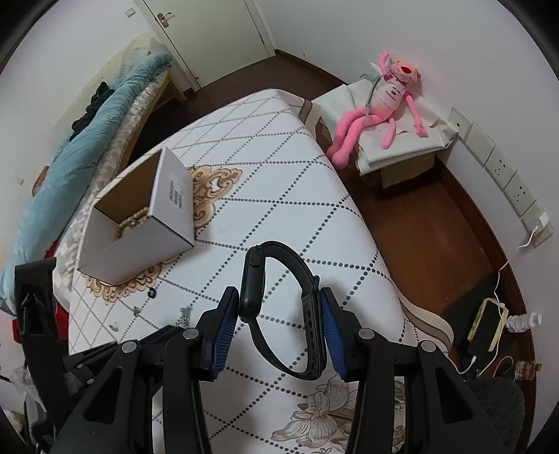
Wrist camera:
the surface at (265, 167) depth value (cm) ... 25
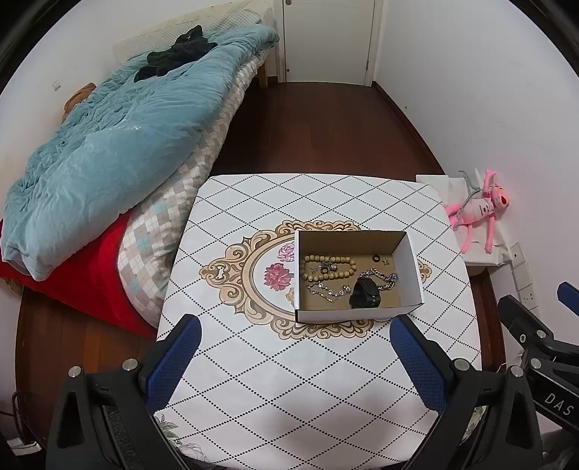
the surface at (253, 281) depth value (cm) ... 36
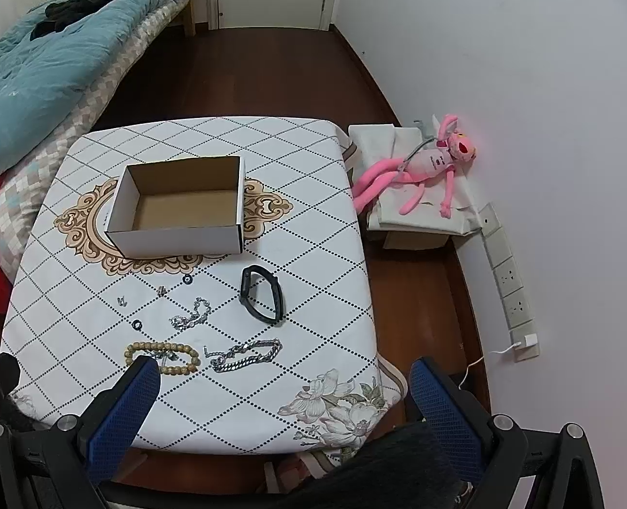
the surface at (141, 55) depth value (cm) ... 79
